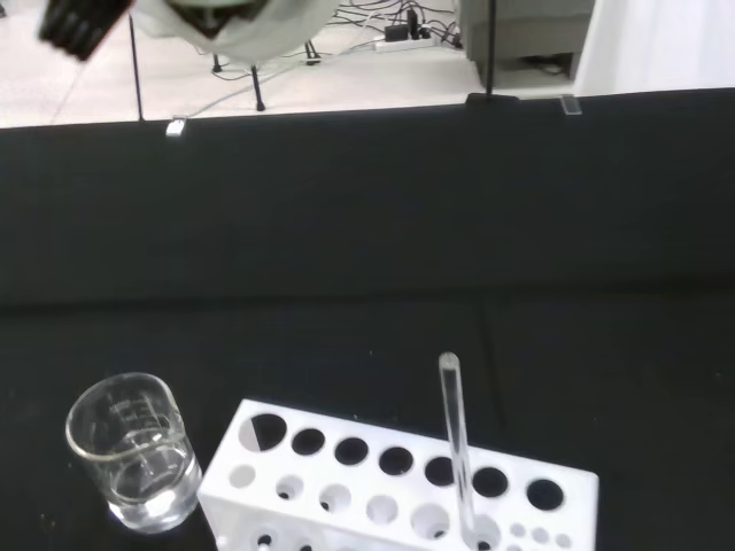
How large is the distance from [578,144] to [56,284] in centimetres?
58.8

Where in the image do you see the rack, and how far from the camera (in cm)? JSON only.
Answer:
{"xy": [380, 488], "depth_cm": 41.7}

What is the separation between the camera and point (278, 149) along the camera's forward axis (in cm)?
85.0

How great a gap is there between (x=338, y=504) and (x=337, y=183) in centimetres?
44.6

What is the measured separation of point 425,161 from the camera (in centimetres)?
81.5

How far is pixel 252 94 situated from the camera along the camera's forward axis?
8.030 ft

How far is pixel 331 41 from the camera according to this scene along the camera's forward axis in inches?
106.29

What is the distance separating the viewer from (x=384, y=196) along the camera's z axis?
770 mm

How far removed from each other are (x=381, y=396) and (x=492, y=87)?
1.895 meters

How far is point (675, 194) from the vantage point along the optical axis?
74.4 centimetres

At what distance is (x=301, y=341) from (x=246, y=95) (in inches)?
78.00

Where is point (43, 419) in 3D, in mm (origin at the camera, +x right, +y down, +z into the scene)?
(-266, 117, 576)

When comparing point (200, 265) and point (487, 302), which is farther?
point (200, 265)

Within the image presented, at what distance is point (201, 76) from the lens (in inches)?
100.89

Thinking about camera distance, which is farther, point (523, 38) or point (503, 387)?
point (523, 38)

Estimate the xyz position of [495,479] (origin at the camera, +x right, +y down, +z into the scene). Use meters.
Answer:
(0.075, 0.123, 0.427)

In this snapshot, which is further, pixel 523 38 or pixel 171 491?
pixel 523 38

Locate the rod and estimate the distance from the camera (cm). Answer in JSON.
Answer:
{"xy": [455, 441], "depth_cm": 31.6}

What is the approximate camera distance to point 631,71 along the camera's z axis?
1510 millimetres
